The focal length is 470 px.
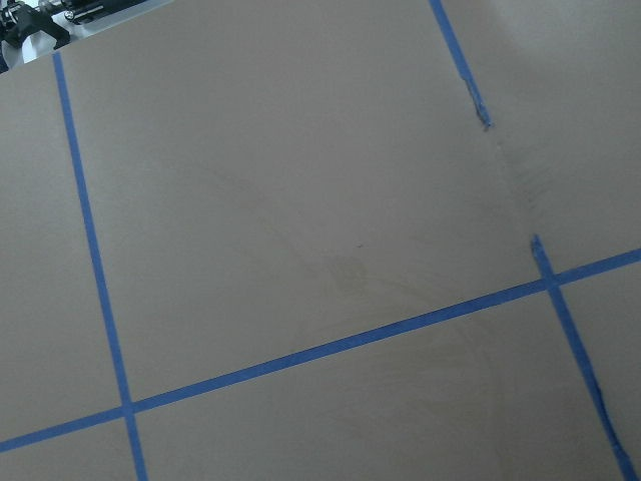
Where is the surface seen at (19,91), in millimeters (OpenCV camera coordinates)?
(-342, -172, 526)

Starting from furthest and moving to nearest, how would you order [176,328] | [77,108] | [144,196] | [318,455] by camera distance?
[77,108]
[144,196]
[176,328]
[318,455]

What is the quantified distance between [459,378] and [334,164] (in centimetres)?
22.2

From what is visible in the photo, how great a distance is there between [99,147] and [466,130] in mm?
375

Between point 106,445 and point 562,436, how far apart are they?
1.331 feet

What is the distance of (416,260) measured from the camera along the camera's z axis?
0.417m

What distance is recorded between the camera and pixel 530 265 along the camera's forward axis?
39.8cm

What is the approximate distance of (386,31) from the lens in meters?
0.456

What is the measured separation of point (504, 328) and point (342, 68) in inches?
11.24

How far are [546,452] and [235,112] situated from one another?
1.360 ft

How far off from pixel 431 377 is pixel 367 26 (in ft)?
1.110

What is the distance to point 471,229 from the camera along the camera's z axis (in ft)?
1.351

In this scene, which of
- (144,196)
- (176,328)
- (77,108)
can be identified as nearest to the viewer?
(176,328)

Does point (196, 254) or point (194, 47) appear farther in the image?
point (194, 47)

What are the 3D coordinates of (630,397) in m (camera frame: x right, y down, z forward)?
(0.246, 0.123, 0.369)

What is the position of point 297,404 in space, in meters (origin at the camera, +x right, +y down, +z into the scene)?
(-0.021, 0.144, 0.416)

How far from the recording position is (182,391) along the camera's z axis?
43.7cm

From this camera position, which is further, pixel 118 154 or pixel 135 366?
pixel 118 154

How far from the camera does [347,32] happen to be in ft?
1.522

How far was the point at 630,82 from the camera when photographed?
0.407m

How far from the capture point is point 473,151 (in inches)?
16.63

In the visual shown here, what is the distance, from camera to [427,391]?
1.305ft

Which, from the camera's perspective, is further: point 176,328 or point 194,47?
point 194,47
